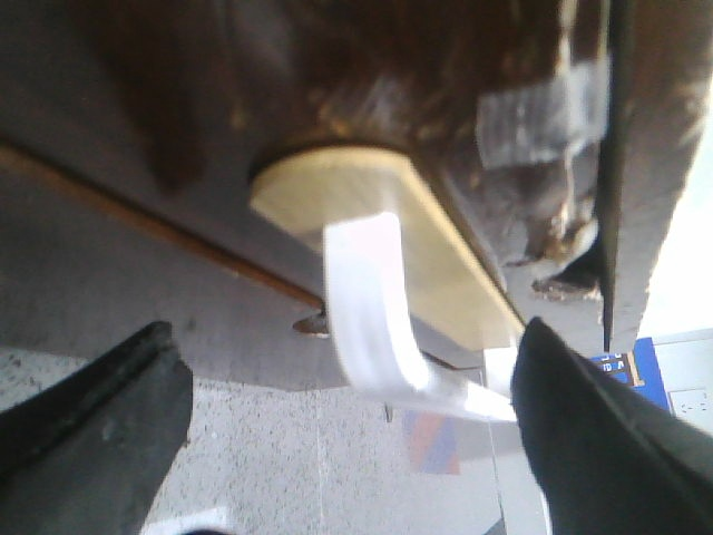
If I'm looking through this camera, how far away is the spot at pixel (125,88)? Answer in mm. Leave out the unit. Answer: 70
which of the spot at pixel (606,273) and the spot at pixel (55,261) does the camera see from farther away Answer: spot at pixel (606,273)
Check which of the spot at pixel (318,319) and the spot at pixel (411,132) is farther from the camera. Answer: spot at pixel (318,319)
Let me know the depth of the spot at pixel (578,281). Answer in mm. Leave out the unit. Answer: 175
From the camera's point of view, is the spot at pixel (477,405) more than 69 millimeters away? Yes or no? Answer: yes
